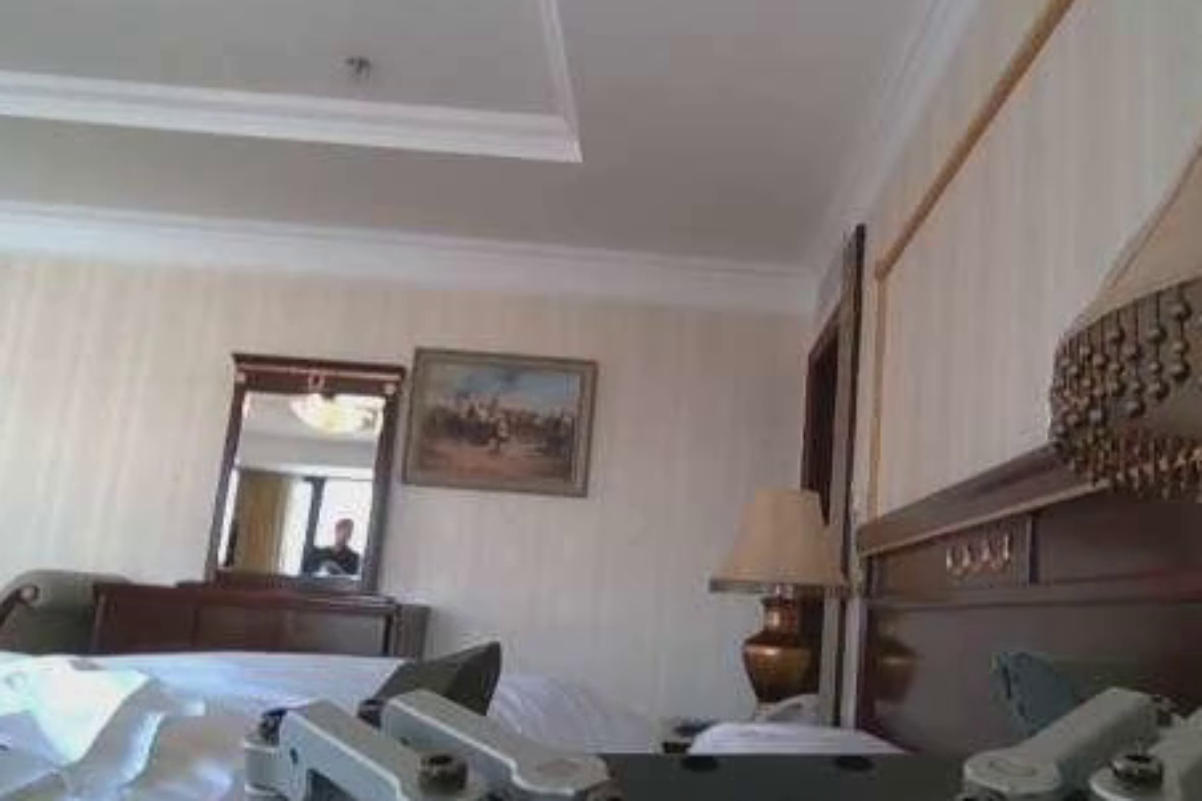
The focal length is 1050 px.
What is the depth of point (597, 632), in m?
4.380
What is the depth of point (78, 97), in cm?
364.8
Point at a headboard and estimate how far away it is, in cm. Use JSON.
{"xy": [1187, 602], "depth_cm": 108.1}
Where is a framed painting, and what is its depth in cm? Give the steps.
Location: (503, 424)
Endpoints: (412, 416), (589, 429)
Size in pixels = sqrt((589 - 412)**2 + (429 - 416)**2) = 177 px
Real size ~ 76.8 cm
Depth = focal length * real size / size in pixels = 1050 * 76.8 / 177 = 455.6 cm
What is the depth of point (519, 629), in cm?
435.8
